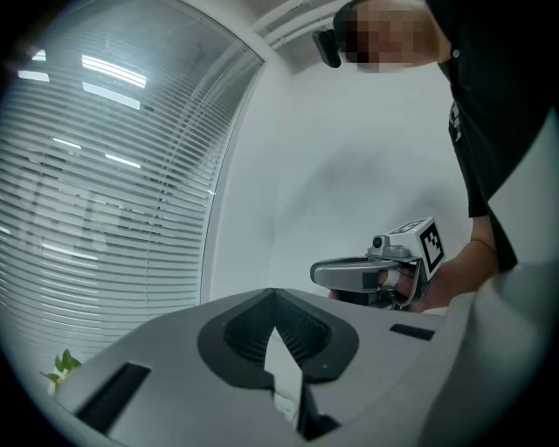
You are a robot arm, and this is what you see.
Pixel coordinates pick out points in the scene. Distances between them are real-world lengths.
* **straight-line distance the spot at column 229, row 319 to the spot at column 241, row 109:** 28.7 inches.
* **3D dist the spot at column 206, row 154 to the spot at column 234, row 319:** 19.4 inches.
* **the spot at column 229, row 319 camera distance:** 2.4 inches.
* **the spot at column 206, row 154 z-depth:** 15.3 inches.
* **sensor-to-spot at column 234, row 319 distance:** 2.4 inches.
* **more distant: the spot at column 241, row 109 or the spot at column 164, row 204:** The spot at column 241, row 109.
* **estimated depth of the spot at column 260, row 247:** 21.9 inches.
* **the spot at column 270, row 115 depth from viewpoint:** 24.4 inches.
